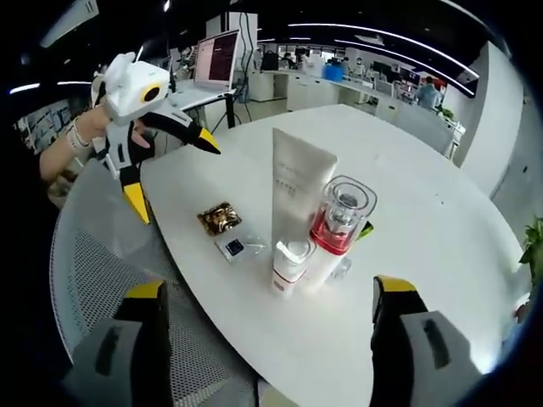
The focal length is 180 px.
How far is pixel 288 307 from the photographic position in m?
0.205

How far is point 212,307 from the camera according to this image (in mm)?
200

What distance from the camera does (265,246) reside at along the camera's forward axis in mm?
272

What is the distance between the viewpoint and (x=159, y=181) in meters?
0.383

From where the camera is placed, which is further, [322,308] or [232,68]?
[232,68]

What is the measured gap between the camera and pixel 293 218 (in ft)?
0.539

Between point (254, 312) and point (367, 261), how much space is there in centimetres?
19.1

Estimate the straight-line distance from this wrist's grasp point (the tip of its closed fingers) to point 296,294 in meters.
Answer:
0.115

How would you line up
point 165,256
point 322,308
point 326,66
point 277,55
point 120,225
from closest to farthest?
point 322,308
point 165,256
point 120,225
point 326,66
point 277,55

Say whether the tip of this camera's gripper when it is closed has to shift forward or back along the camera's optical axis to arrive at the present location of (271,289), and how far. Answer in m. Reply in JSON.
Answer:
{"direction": "forward", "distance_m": 0.095}

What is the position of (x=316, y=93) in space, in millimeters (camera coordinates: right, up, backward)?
(694, 1656, -2278)

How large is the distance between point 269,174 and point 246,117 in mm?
2543

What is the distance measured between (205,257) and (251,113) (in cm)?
295.3

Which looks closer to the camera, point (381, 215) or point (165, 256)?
point (165, 256)

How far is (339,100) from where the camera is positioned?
2444mm

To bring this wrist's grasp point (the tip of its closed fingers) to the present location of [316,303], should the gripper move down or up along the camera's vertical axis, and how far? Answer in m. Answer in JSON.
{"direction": "down", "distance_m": 0.079}

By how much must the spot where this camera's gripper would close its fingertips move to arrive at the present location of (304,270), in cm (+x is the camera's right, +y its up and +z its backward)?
(2.0, -0.6, -2.7)

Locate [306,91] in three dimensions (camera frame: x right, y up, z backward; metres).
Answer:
(0.573, 1.757, -2.368)

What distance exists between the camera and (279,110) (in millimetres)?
2853

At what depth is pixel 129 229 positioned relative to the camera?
0.919 ft

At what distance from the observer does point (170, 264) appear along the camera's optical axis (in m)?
0.246

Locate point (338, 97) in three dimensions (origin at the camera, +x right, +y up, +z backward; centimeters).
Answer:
(108.8, 168.6, -235.7)

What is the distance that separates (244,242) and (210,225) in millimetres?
69

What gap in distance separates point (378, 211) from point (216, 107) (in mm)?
1978

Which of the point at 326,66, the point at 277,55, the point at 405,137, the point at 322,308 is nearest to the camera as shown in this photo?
the point at 322,308

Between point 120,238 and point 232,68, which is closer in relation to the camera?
point 120,238

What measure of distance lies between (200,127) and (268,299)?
0.266 m
